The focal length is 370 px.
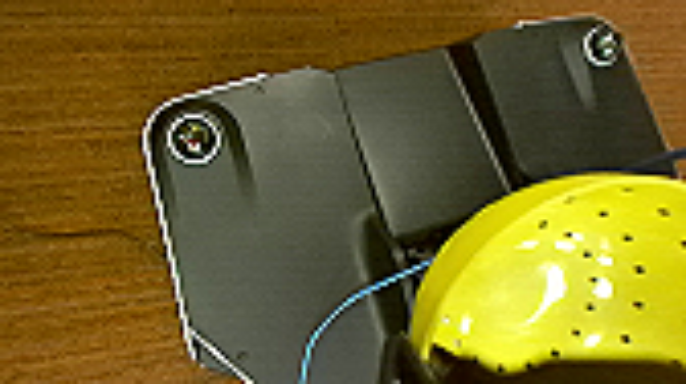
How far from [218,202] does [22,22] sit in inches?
21.50

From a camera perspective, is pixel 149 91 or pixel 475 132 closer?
pixel 475 132

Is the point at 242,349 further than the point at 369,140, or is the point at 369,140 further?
the point at 369,140

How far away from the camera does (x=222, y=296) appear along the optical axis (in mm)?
390

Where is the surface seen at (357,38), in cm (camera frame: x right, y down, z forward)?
(2.4, -25.6, 61.8)

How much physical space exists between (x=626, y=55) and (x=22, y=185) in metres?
0.935

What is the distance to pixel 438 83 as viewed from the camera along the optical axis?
51.6 centimetres

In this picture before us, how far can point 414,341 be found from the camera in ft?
0.413

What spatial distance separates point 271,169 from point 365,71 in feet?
0.661

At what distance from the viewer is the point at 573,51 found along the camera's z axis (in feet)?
1.668

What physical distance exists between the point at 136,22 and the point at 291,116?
1.390 ft

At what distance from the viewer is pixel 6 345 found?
0.570m

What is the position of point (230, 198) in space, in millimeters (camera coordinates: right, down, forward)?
(-124, 7, 409)

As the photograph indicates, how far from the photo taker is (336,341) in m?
0.390

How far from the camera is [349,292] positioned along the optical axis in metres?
0.401

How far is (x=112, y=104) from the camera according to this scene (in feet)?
2.134

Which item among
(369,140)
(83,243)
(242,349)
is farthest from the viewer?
(83,243)

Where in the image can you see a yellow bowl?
[557,279]
